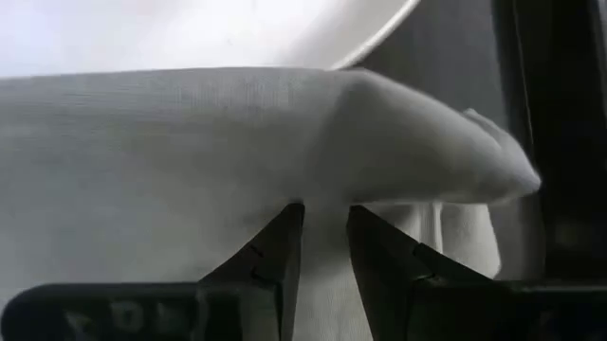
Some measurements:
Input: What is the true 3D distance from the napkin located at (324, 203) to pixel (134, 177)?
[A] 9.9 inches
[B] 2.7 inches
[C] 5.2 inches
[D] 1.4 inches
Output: [B] 2.7 inches
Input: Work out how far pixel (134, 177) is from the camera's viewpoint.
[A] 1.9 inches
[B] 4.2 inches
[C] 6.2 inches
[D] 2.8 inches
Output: [B] 4.2 inches
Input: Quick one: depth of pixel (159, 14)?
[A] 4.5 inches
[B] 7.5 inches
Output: [A] 4.5 inches
